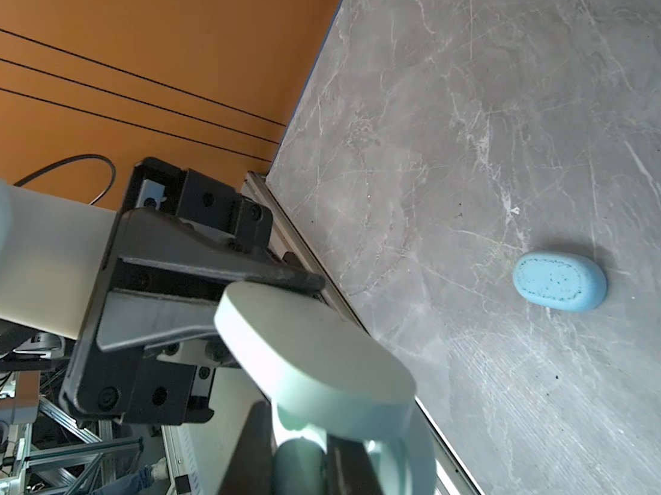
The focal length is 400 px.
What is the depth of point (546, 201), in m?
0.335
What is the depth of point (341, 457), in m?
0.074
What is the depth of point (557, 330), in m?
0.314
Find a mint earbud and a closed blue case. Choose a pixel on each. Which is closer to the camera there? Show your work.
Mint earbud: pixel (300, 491), depth ≈ 7.8 cm
Closed blue case: pixel (558, 278), depth ≈ 29.4 cm
Depths: 7.8 < 29.4
Closer to the camera: mint earbud
